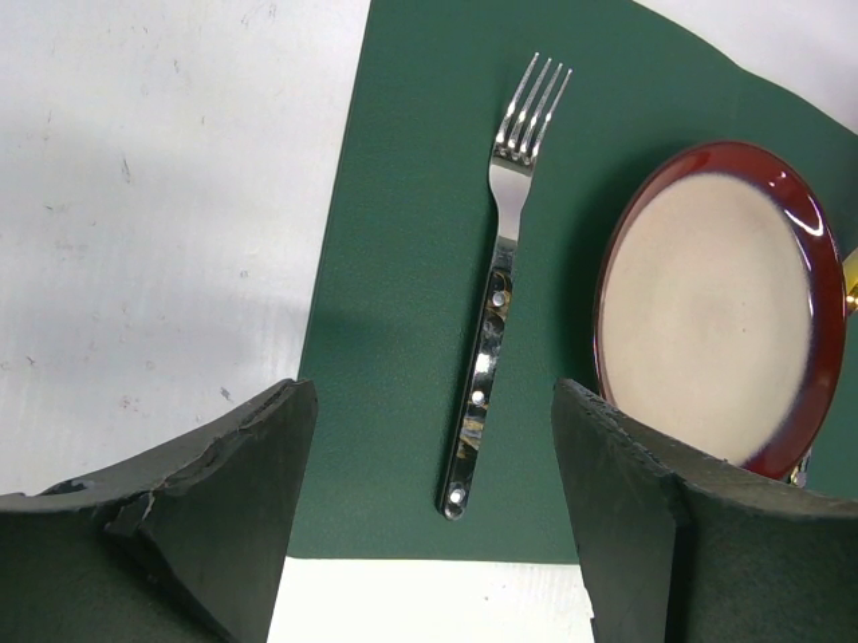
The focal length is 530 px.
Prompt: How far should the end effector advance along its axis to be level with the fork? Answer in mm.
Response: 141

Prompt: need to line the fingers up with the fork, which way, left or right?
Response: right

